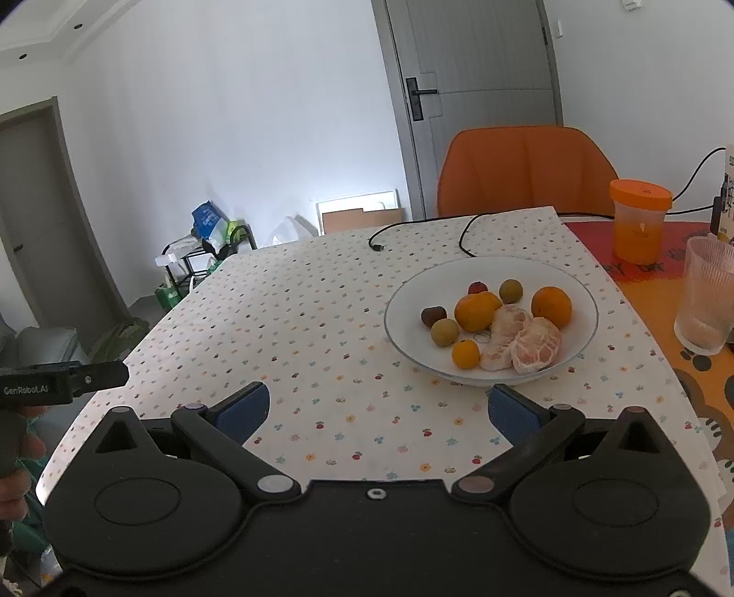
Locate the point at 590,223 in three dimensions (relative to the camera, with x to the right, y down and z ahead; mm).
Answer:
(387, -149, 531)

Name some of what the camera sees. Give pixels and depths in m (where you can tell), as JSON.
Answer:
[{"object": "dotted tablecloth", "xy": [312, 322], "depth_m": 0.419}, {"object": "black cable", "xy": [414, 222]}, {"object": "white bowl", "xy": [583, 301], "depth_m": 0.293}, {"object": "orange-lidded jar", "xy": [639, 221], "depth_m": 0.356}, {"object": "orange chair", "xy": [523, 170], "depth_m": 0.744}, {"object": "ribbed glass", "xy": [707, 294]}]

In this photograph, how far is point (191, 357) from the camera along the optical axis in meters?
0.401

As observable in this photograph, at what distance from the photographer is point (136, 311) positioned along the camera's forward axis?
2.295 meters

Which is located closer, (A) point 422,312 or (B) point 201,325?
(A) point 422,312

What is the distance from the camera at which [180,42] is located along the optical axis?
4.425 ft

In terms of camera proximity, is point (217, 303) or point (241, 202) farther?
point (241, 202)

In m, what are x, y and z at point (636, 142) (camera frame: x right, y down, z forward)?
(0.881, -0.557, 0.829)

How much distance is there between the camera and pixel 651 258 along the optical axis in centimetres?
37.6

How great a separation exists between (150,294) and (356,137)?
206.5 centimetres

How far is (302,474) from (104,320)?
2843 mm

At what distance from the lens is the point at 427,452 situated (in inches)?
9.24

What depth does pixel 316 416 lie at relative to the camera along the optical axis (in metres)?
0.282

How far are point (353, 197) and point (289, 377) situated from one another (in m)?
1.625

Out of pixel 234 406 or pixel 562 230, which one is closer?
pixel 234 406

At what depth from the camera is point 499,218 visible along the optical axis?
0.583m

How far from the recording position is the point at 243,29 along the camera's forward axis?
1.325 meters

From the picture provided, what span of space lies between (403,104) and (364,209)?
0.608m
